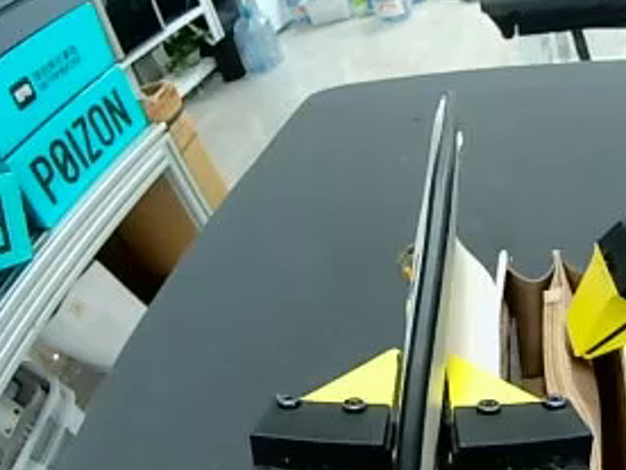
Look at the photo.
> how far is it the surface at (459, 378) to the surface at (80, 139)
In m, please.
0.933 meters
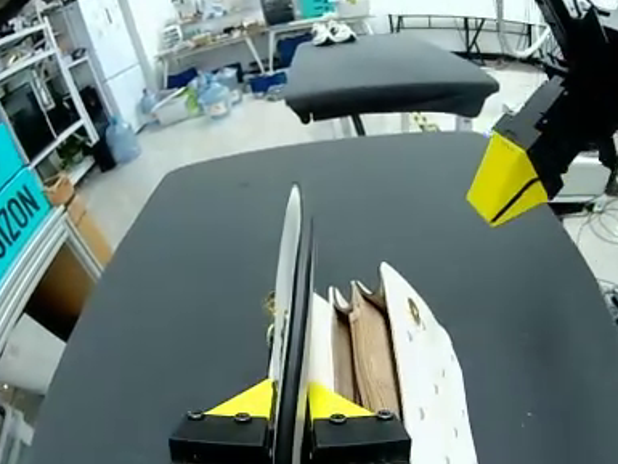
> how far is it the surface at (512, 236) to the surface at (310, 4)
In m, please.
4.573 meters
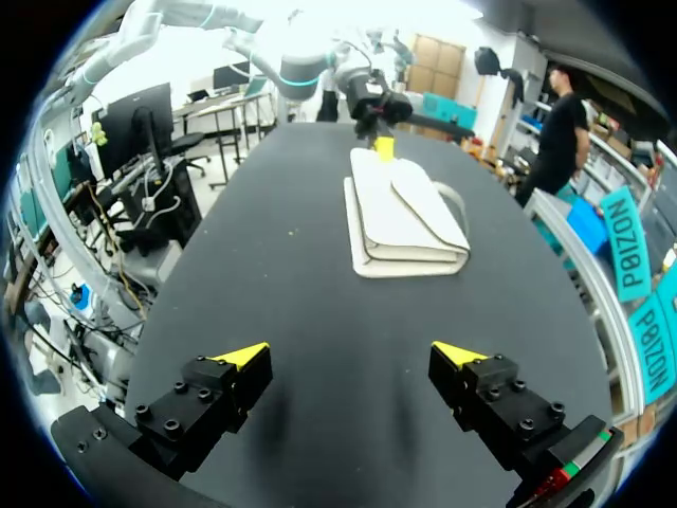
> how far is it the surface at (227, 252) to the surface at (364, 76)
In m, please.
0.378 meters
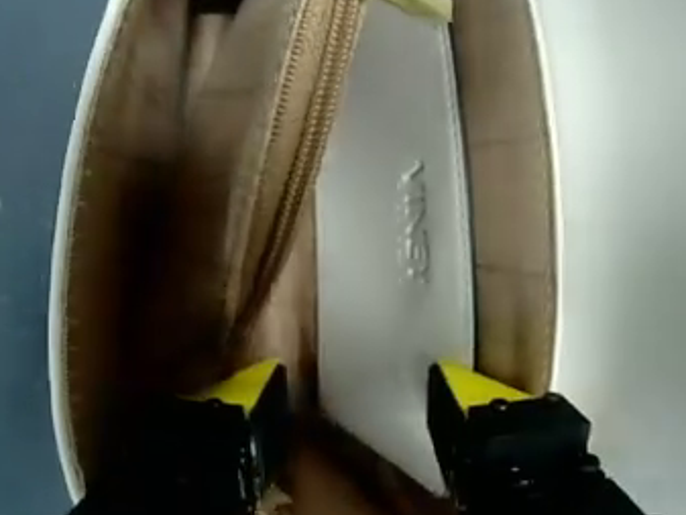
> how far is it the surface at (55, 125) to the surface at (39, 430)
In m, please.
0.127 meters
